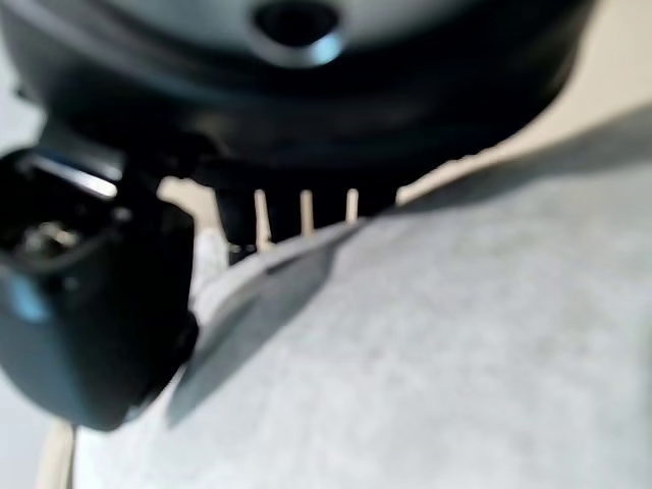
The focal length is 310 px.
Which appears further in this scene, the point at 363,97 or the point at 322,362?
the point at 322,362

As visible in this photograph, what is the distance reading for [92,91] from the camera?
5.0 centimetres

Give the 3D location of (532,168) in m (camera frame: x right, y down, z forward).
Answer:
(0.055, -0.023, 0.080)

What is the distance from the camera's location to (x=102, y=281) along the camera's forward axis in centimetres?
6.5

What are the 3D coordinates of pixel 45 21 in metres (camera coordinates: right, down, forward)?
(-0.038, -0.032, 0.041)

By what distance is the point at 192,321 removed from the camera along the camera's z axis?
94 mm

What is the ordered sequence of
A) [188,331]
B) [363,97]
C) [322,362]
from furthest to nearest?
[188,331]
[322,362]
[363,97]

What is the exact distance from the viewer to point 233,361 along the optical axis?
8.8cm

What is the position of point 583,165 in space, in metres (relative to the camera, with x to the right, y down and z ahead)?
(0.062, -0.022, 0.074)

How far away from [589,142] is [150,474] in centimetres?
14.8

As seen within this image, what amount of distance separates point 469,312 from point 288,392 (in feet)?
0.14

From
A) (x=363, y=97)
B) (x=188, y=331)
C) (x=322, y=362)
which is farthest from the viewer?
(x=188, y=331)

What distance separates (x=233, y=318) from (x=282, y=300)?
19 millimetres

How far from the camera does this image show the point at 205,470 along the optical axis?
0.244 ft

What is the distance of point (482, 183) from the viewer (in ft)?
0.28

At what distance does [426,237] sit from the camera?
8.1cm

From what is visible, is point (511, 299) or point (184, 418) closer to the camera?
point (511, 299)

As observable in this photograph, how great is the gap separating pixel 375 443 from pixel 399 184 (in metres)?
0.06

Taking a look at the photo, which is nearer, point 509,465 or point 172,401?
point 509,465

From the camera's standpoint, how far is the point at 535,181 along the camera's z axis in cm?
7.7

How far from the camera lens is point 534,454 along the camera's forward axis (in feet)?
0.21

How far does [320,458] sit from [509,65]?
0.08 metres

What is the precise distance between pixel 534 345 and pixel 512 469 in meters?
0.03
